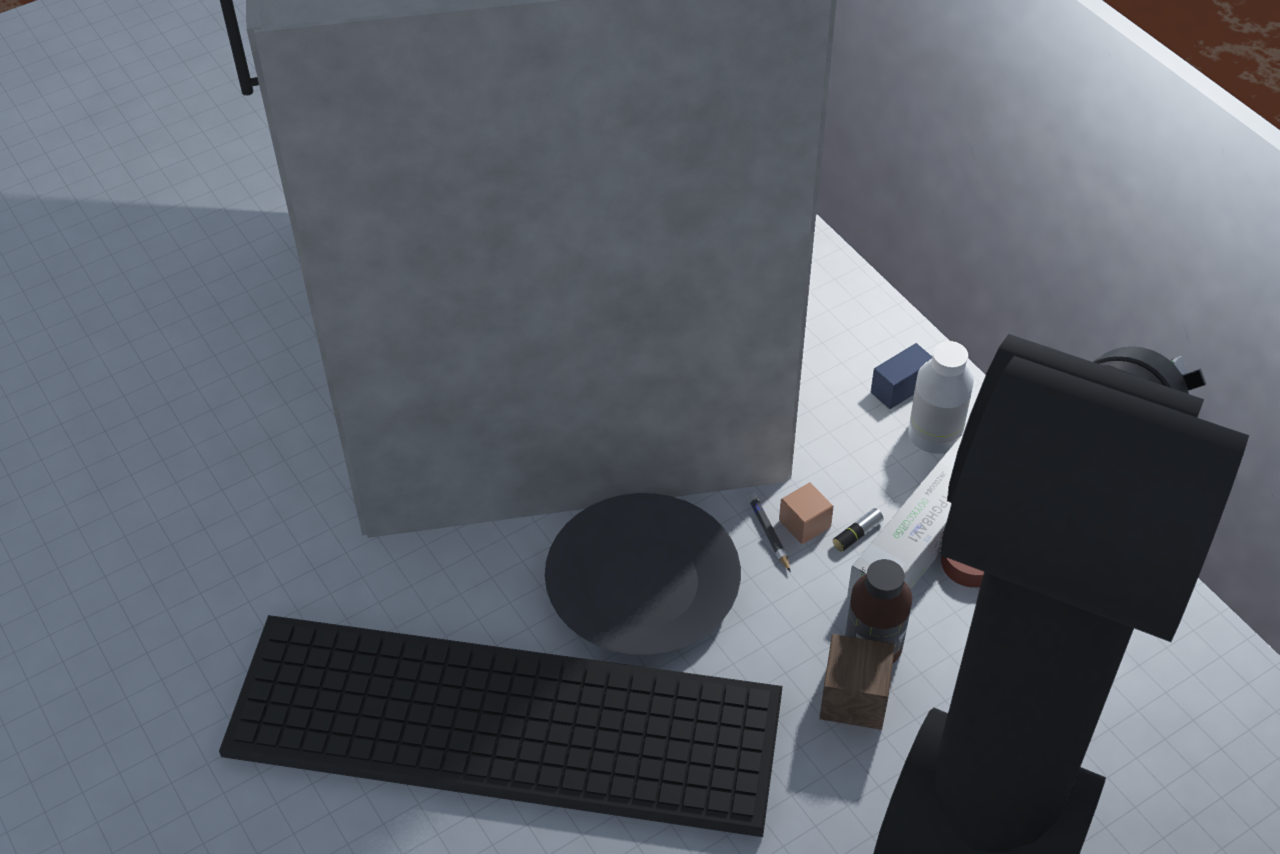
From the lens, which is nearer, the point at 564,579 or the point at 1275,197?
the point at 564,579

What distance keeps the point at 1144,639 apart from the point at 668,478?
1.392ft

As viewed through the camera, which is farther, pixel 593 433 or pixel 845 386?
pixel 845 386

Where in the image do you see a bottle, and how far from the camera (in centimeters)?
[941,399], 149.6 centimeters

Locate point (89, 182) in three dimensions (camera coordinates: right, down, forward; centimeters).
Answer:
(-58.0, -25.7, 179.8)

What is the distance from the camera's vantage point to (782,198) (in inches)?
49.81

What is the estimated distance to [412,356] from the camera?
1.332 metres

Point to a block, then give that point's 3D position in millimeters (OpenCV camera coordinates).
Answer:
(898,375), at (237, -47, 1568)

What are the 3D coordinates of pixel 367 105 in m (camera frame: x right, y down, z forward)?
(-0.182, -0.214, 1.139)

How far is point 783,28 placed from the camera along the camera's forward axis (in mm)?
1145

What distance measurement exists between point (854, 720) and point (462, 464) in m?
0.388

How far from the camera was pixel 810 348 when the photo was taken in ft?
5.372

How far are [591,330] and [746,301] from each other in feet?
0.407

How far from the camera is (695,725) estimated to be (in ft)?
4.464

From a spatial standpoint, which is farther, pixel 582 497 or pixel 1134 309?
pixel 1134 309

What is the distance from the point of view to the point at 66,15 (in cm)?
198.2

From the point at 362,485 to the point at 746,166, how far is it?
0.443 meters

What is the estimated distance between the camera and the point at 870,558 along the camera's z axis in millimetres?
1424

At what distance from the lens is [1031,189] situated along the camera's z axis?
6.174 ft
